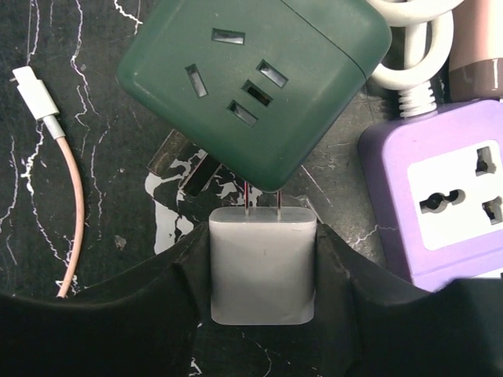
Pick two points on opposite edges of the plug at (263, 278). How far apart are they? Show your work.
Actual size ~ 4.5 cm
Endpoints: (263, 206), (263, 324)
Apparent size = 324 - 206 = 118 px
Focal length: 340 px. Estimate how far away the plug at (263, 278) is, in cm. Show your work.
Depth = focal length * actual size / apparent size = 340 * 4.5 / 118 = 13.0 cm
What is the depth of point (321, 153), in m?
0.15
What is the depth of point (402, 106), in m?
0.13
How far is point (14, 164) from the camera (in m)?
0.14
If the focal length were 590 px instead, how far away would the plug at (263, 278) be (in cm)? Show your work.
Depth = focal length * actual size / apparent size = 590 * 4.5 / 118 = 22.5 cm
